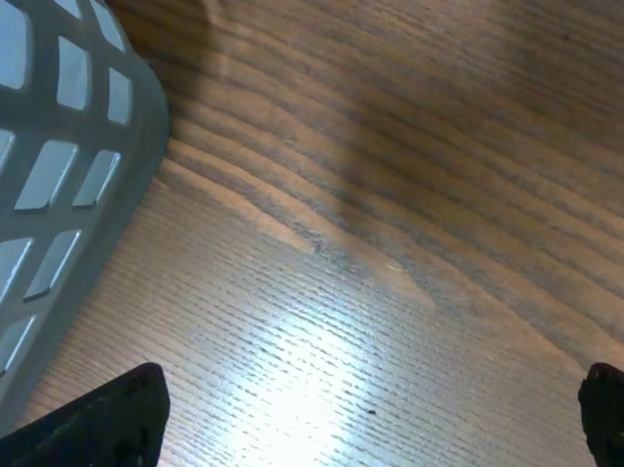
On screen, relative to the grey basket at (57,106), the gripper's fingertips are lower.
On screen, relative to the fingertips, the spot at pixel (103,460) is lower.
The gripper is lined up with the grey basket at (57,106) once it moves 8.7 centimeters to the left and 5.3 centimeters up.
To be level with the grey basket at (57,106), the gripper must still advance 5.2 centimeters.
